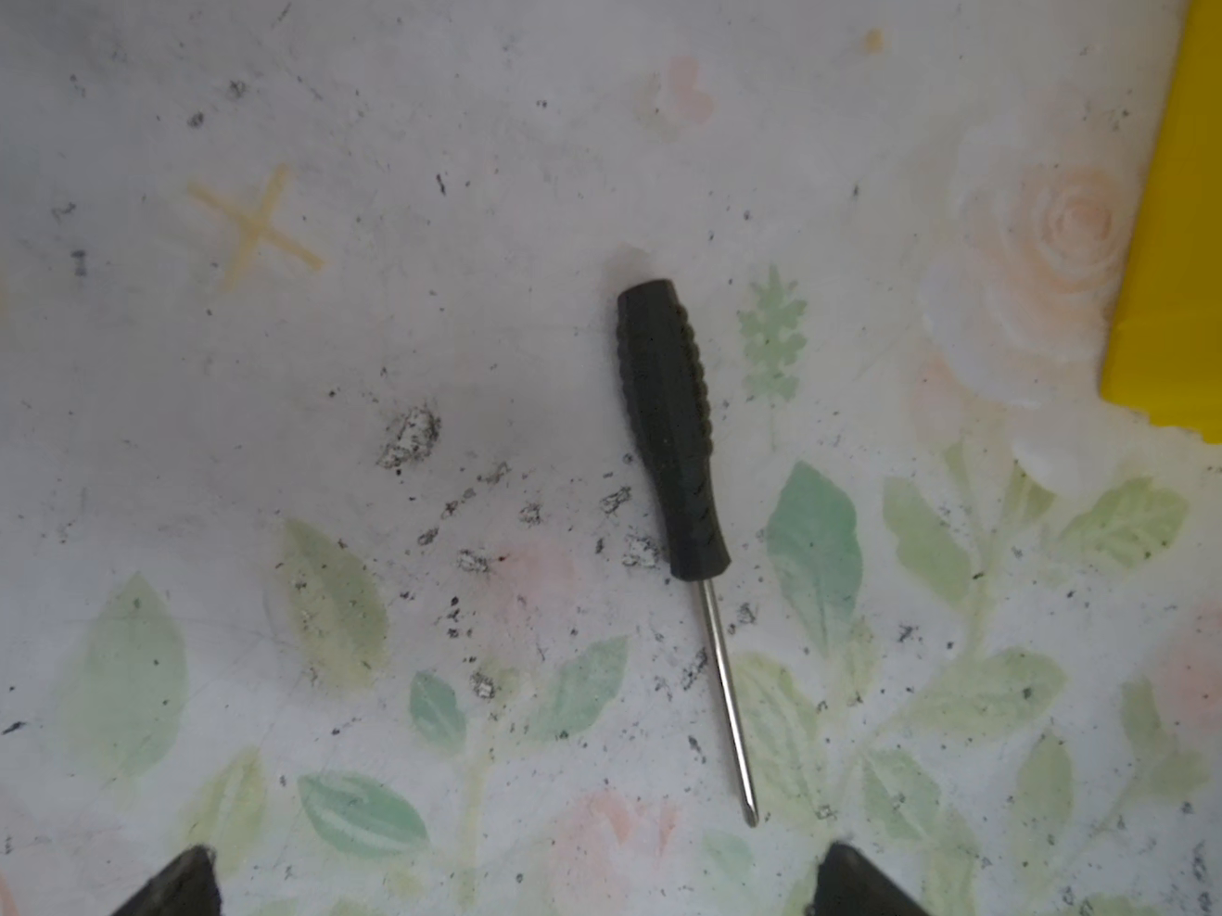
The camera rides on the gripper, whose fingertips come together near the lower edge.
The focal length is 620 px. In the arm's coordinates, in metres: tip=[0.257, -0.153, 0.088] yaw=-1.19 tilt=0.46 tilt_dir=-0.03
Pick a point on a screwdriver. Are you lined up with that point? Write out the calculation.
Screwdriver: pixel (657, 349)
Going straight down, the gripper lands at: (461, 720)
Offset right in the image ~ 0.048 m
Offset up in the image ~ 0.091 m
Image right, in the arm's axes = (cos(yaw), sin(yaw)) = (cos(-1.19), sin(-1.19)) = (0.372, -0.928)
Image up, in the arm's axes = (-sin(yaw), cos(yaw)) = (0.928, 0.372)
Move = offset right * image right + offset up * image up = 0.048 * (0.372, -0.928) + 0.091 * (0.928, 0.372) = (0.102, -0.011) m
New position = tip + move = (0.257, -0.153) + (0.102, -0.011) = (0.359, -0.164) m
Length of the move = sqrt(0.102**2 + (-0.011)**2) = 0.103 m
Lined up (within 0.02 m)? 0.103 >= 0.02, so no
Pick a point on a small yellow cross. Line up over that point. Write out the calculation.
Small yellow cross: pixel (256, 230)
Going straight down, the gripper lands at: (461, 720)
Offset right in the image ~ -0.049 m
Offset up in the image ~ 0.117 m
Image right, in the arm's axes = (cos(yaw), sin(yaw)) = (cos(-1.19), sin(-1.19)) = (0.372, -0.928)
Image up, in the arm's axes = (-sin(yaw), cos(yaw)) = (0.928, 0.372)
Move = offset right * image right + offset up * image up = -0.049 * (0.372, -0.928) + 0.117 * (0.928, 0.372) = (0.090, 0.089) m
New position = tip + move = (0.257, -0.153) + (0.090, 0.089) = (0.347, -0.064) m
Length of the move = sqrt(0.090**2 + 0.089**2) = 0.127 m
Already lined up (within 0.02 m)? 0.127 >= 0.02, so no
